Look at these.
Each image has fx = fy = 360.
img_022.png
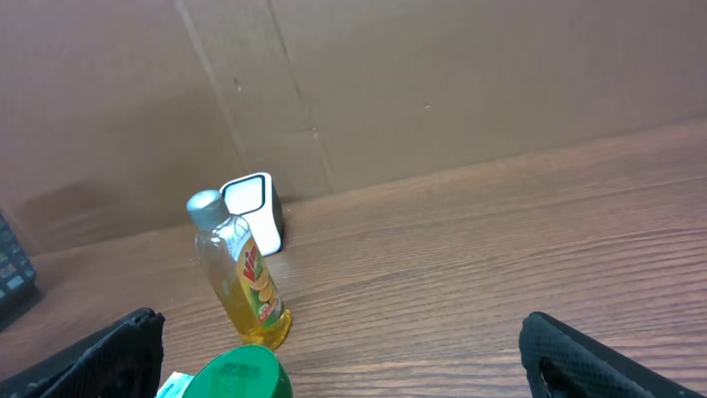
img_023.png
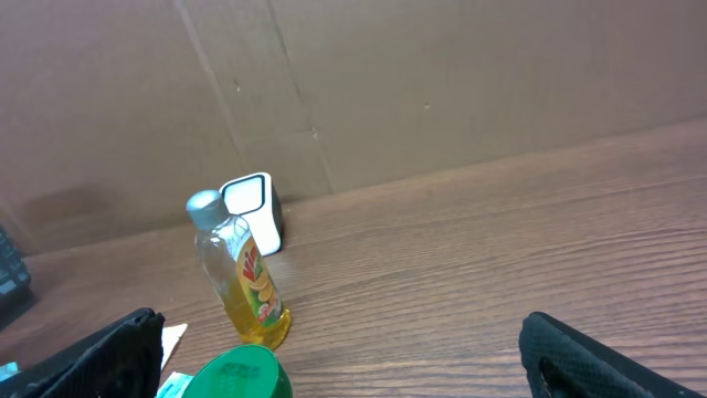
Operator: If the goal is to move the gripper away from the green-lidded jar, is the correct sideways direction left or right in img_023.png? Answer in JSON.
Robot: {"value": "right"}
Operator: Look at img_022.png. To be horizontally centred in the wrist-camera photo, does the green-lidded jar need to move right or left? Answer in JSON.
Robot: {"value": "right"}
